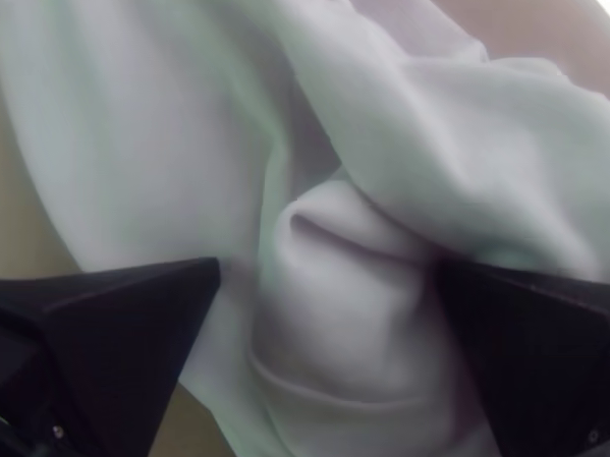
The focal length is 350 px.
1. Guess how far the spot at pixel <299, 400> is from the lens.
1: 8.7 inches 2: 4.1 inches
2: 4.1 inches
2. Report the depth value at the spot at pixel <203, 224>.
1: 2.2 inches 2: 4.8 inches
2: 4.8 inches
3. Camera-to-spot at pixel <557, 229> range?
1: 1.7 inches 2: 3.2 inches 3: 5.9 inches 4: 0.9 inches
2: 3.2 inches
4. What's the distance to the spot at pixel <514, 89> from the camera position?
1: 6.7 inches 2: 3.4 inches
2: 3.4 inches
